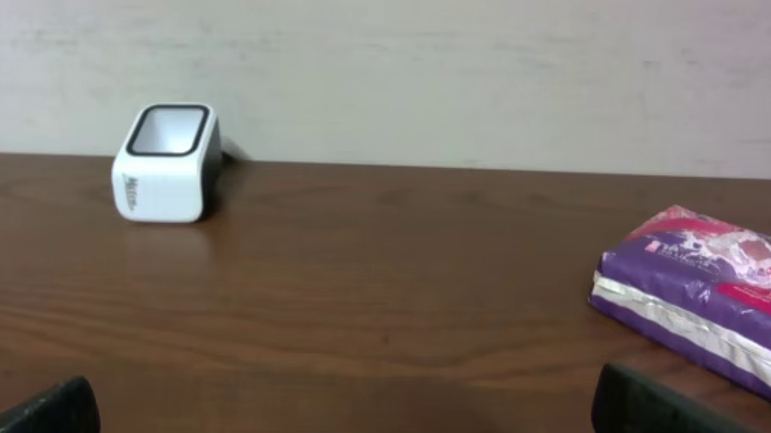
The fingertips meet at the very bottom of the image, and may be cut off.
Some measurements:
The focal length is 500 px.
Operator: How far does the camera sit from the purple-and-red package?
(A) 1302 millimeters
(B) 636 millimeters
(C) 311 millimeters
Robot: (C) 311 millimeters
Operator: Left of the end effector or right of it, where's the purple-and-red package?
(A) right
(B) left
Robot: (A) right
